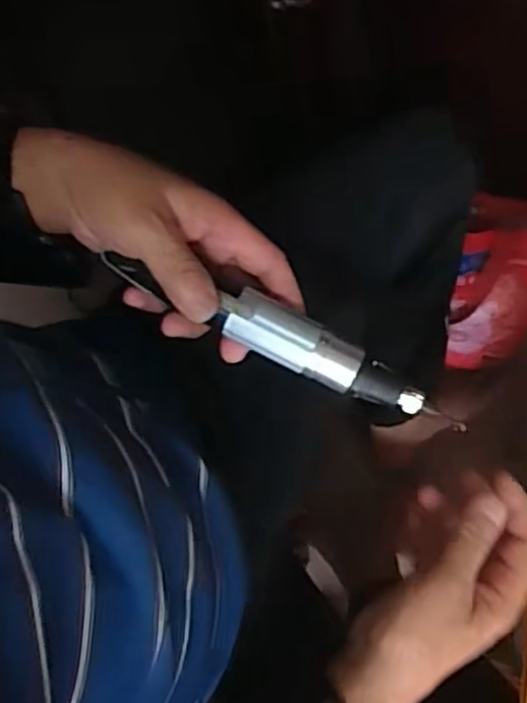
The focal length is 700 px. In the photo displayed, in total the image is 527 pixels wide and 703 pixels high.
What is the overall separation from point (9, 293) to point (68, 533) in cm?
25.2

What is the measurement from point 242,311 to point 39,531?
161 mm

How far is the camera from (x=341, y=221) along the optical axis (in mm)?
563

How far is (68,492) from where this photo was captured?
343mm

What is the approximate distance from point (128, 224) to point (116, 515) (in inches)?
6.20

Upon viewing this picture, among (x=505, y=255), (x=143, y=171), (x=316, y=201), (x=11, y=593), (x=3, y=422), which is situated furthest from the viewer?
(x=505, y=255)

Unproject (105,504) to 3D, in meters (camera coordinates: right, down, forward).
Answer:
(-0.079, 0.078, 0.361)

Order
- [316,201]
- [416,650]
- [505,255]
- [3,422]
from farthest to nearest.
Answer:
[505,255]
[316,201]
[416,650]
[3,422]

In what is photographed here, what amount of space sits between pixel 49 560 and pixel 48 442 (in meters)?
0.057

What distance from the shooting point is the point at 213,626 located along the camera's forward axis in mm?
446

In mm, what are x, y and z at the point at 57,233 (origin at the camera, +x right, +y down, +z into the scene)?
(-125, -72, 444)

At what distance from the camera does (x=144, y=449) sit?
1.387 feet

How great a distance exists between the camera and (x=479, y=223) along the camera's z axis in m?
0.802

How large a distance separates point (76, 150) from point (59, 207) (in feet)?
0.112

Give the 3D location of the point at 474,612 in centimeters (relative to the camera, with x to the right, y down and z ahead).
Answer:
(11.6, 14.4, 37.1)

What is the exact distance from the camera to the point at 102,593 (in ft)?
1.128

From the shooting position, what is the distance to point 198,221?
41.0cm

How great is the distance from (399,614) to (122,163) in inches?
11.47

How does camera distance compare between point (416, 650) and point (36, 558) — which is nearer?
point (36, 558)

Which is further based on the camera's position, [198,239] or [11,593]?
[198,239]

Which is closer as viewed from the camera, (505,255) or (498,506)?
(498,506)

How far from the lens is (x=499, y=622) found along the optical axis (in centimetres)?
38.3

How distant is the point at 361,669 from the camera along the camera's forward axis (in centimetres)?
36.8
